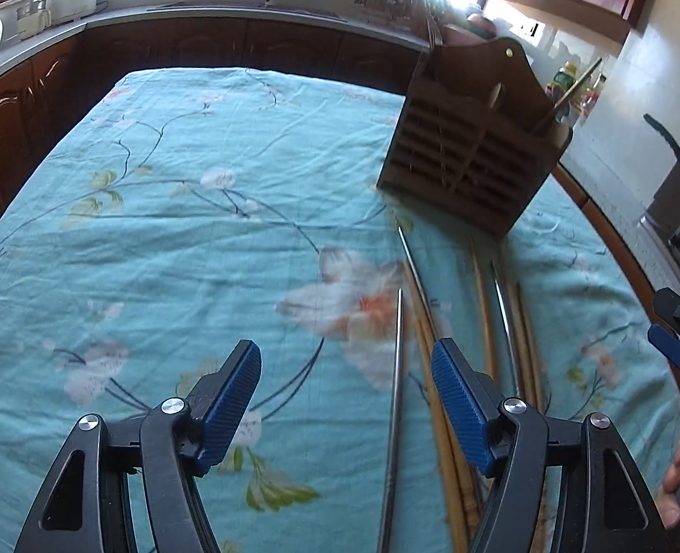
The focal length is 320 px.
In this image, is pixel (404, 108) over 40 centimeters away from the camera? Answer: no
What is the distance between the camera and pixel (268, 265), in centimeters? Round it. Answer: Its depth is about 21 centimeters.
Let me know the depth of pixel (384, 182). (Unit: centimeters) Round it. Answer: I'd estimate 29 centimeters.
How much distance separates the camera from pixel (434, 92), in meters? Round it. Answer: Roughly 0.22 meters.
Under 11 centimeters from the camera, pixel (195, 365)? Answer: no
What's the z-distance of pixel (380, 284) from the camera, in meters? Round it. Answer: It's 0.22 meters away.
